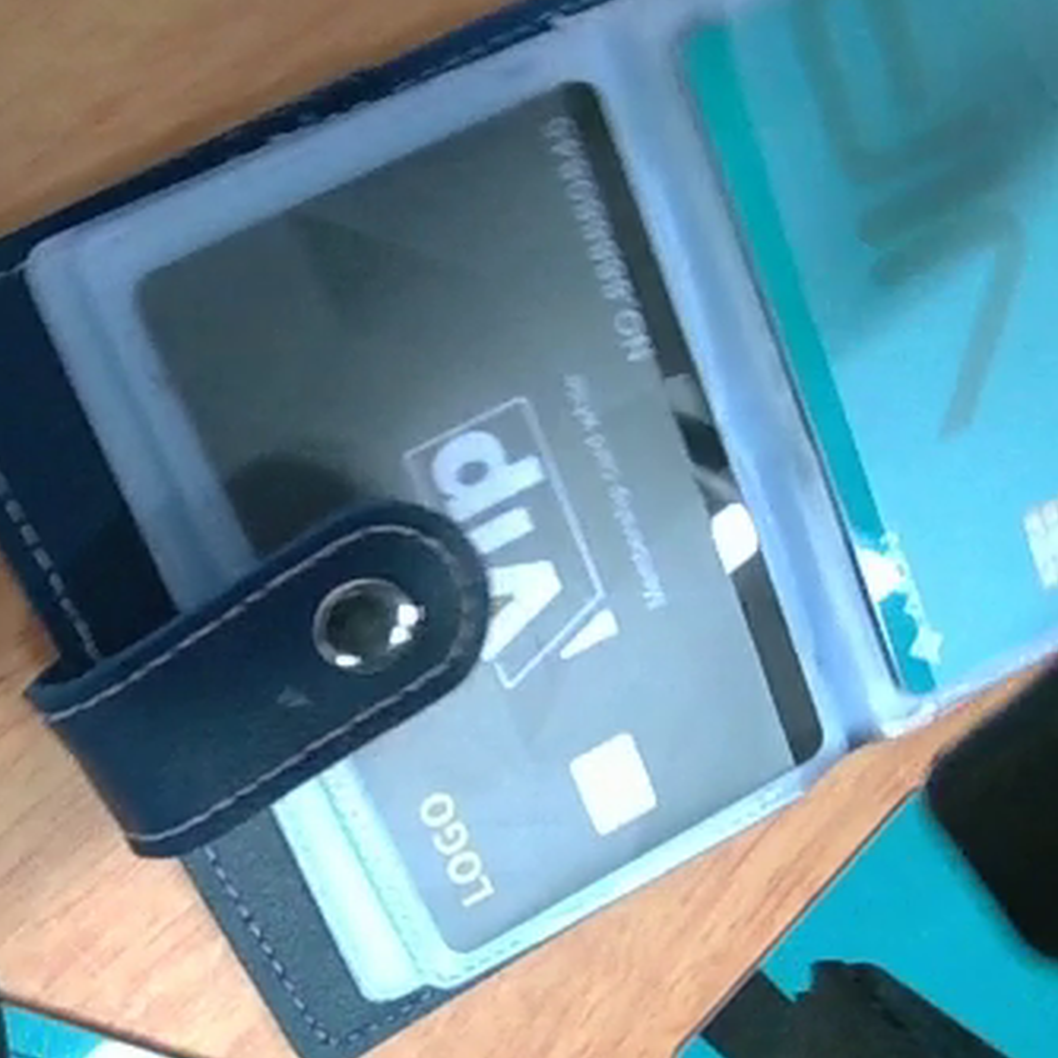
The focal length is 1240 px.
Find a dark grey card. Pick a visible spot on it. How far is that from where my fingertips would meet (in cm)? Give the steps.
Where the fingertips would meet: at (397, 1031), depth ≈ 9.5 cm
Dark grey card: at (451, 334), depth ≈ 13.0 cm
Ahead = object depth − fingertip depth = 13.0 − 9.5 = 3.5 cm
Right of the fingertips ≈ 0.6 cm
Down from the fingertips ≈ -6.1 cm
Total distance = √(ahead² + right² + down²) = √(3.5² + 0.6² + (-6.1)²) = 7.1 cm
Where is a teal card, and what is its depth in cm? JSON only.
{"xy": [939, 125], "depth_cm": 14.2}
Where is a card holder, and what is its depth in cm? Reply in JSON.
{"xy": [1, 397], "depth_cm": 12.5}
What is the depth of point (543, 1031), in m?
0.164
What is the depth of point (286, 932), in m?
0.146
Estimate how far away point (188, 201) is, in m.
0.122
